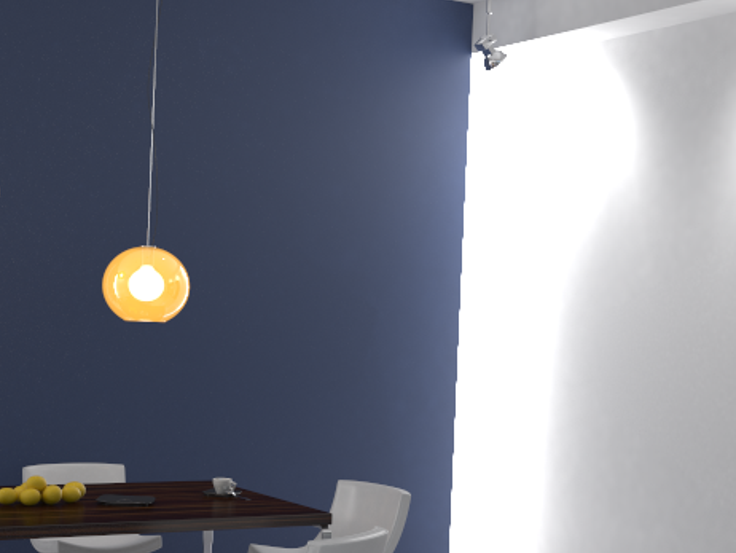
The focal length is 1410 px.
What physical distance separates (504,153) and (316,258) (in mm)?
1506

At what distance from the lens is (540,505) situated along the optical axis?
8.27m

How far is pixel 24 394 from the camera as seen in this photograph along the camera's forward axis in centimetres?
715

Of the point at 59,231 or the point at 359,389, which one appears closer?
the point at 59,231

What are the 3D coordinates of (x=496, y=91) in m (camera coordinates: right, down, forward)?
(0.80, -1.15, 8.88)

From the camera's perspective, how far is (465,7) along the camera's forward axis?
8596 millimetres

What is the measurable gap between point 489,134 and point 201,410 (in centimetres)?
264

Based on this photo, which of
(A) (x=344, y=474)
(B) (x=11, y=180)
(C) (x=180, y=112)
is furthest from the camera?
(A) (x=344, y=474)

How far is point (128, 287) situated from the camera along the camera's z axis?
5.70 metres

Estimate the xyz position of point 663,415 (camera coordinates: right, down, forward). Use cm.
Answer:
(156, 73, 745)

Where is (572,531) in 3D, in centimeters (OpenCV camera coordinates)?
(117, 146, 802)

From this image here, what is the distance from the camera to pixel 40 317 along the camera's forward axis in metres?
7.20

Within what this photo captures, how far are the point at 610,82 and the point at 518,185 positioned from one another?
3.16 feet

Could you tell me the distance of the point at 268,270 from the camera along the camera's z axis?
7882mm

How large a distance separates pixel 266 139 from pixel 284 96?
27cm

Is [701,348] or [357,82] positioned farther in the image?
[357,82]

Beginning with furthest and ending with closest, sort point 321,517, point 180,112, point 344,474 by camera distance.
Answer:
1. point 344,474
2. point 180,112
3. point 321,517

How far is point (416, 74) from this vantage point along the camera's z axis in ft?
27.6

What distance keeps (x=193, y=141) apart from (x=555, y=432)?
2.66m

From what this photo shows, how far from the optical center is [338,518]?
6.64m

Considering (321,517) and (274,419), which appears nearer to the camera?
(321,517)

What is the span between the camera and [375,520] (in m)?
6.49

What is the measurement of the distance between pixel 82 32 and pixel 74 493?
2.72 meters
